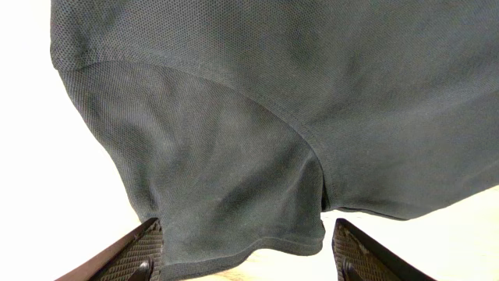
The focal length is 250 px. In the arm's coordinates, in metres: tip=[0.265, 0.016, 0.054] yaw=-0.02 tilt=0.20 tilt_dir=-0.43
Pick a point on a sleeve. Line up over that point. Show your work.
Sleeve: pixel (233, 156)
Spot straight below the gripper: (227, 140)
Gap right in the image ≈ 0.003 m
Gap up in the image ≈ -0.012 m
Image right, in the arm's axes = (cos(yaw), sin(yaw)) = (cos(-0.02), sin(-0.02)) = (1.000, -0.020)
Image up, in the arm's axes = (-sin(yaw), cos(yaw)) = (0.020, 1.000)
Move = gap right * image right + gap up * image up = 0.003 * (1.000, -0.020) + (-0.012) * (0.020, 1.000) = (0.003, -0.012) m
New position = tip + move = (0.265, 0.016) + (0.003, -0.012) = (0.268, 0.004) m
Distance to move = sqrt(0.003^2 + (-0.012)^2) = 0.012 m
Lined up before the move (within 0.02 m)? 0.012 < 0.02, so yes
